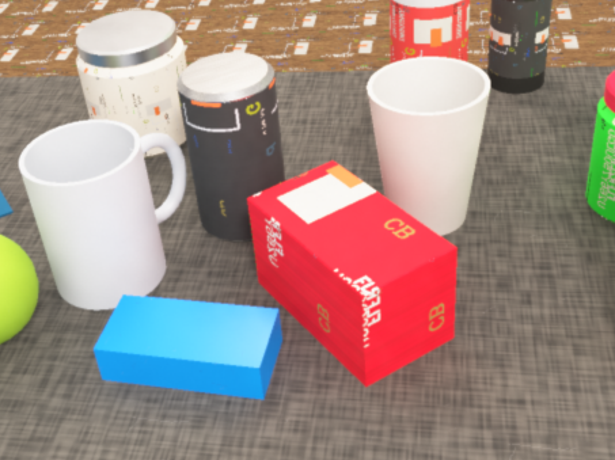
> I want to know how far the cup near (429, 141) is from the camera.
About 57.5 cm
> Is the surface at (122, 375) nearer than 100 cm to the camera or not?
Yes
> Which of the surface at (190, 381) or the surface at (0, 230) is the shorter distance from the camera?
The surface at (190, 381)
